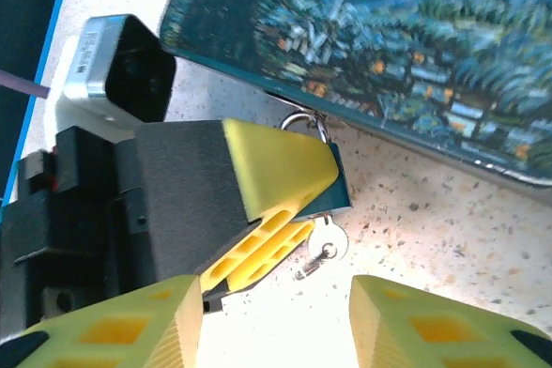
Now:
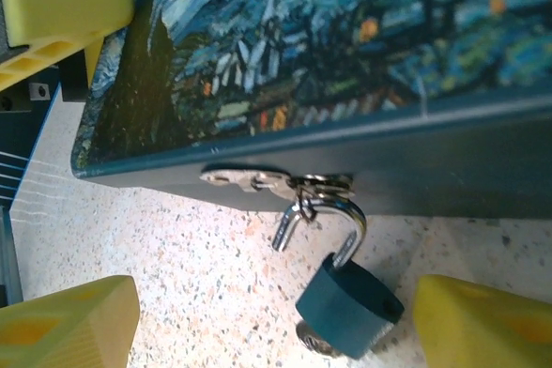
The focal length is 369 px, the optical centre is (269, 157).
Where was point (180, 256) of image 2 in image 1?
hidden
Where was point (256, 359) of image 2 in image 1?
[375, 250]
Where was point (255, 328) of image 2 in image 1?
[366, 226]
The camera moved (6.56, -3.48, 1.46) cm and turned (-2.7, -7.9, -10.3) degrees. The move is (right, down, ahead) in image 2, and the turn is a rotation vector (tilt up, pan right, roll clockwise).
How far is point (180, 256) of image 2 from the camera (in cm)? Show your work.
Match in image 1: hidden, so can't triangulate
Estimated depth ≈ 19.6 cm
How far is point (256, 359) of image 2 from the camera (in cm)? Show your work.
Match in image 1: (375, 250)
Lens distortion: small
With the camera's turn undone = (375, 250) rotated by (2.7, 7.9, 10.3) degrees = (413, 258)
Disparity in x = 413 − 256 = 157 px
Pixels from centre = 413 − 269 = 144 px
Depth = (focal length × move right − pixels from centre × move ahead) ÷ disparity = (369 × 6.56 − 144 × 1.46) ÷ 157 = (2420.64 − 210.24) ÷ 157 = 2210.4 ÷ 157 = 14.1 cm
